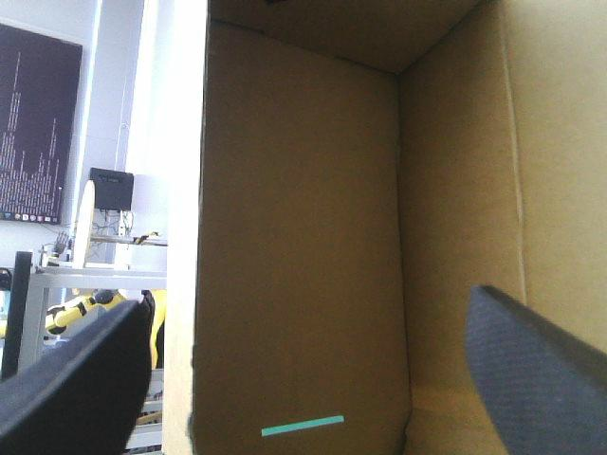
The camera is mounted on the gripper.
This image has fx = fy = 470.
Q1. Along the viewing direction, how far away is the surface at x=72, y=305 (m)? Leave out the unit.
A1. 2.63

Q2. I'm wondering how far the surface at x=82, y=85 is from the surface at x=14, y=227. I need it in m. Leave out the unit.
A2. 1.37

Q3. Find the distance between the surface at x=23, y=13 and the camera. I need it in m. Leave out the unit.
A3. 3.96

Q4. How much more distant than the surface at x=17, y=419 is the surface at x=14, y=227 (m)? Leave out the unit.
A4. 3.99

